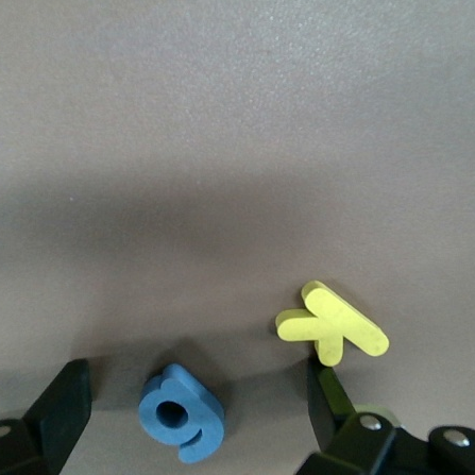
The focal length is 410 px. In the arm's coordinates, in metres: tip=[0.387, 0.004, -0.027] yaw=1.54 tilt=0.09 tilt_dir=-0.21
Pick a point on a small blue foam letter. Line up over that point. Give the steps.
Small blue foam letter: pixel (180, 413)
Where the gripper would land: (199, 371)
Offset right in the picture ≈ -0.006 m
Offset up in the picture ≈ -0.004 m
Picture right, in the arm's axes = (cos(yaw), sin(yaw)) = (cos(1.54), sin(1.54)) = (0.031, 1.000)
Picture up, in the arm's axes = (-sin(yaw), cos(yaw)) = (-1.000, 0.031)
Move = offset right × picture right + offset up × picture up = -0.006 × (0.031, 1.000) + (-0.004) × (-1.000, 0.031) = (0.004, -0.006) m
Target = tip + move = (0.387, 0.004) + (0.004, -0.006) = (0.391, -0.002) m
Length of the move = √(0.004² + (-0.006)²) = 0.007 m
Lined up to begin with (within 0.02 m)? 0.007 < 0.02, so yes
